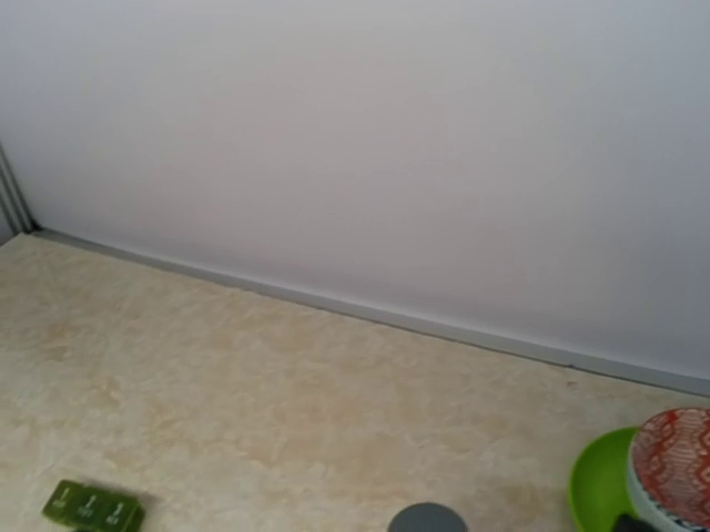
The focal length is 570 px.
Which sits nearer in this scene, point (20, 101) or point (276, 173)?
point (276, 173)

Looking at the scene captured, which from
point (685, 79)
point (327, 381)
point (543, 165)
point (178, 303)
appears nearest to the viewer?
point (685, 79)

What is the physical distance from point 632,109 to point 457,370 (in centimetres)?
30.6

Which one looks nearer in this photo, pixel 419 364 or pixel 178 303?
pixel 419 364

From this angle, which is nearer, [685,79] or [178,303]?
[685,79]

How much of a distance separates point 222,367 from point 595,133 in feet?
1.46

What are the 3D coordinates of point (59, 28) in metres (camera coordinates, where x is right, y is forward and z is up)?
(-0.379, 0.659, 0.311)

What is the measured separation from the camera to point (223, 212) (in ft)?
2.35

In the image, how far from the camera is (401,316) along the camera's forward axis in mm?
666

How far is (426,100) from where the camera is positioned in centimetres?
51.2

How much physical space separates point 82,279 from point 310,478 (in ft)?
1.60

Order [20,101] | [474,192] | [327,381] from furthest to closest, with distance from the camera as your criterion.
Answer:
[20,101] > [327,381] > [474,192]

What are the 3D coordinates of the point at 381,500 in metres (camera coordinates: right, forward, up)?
(0.027, 0.463, -0.200)

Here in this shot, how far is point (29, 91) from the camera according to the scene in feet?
2.48

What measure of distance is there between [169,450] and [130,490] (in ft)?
0.18

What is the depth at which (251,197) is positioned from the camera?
681 millimetres

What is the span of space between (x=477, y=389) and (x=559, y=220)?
186 millimetres

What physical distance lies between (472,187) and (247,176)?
271 millimetres

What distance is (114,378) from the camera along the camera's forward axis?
1.997ft

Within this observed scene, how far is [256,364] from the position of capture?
2.005ft

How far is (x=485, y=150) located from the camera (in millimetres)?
515

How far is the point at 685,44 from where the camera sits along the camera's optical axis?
0.39 meters

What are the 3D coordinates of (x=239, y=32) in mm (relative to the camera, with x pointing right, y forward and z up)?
(-114, 556, 242)
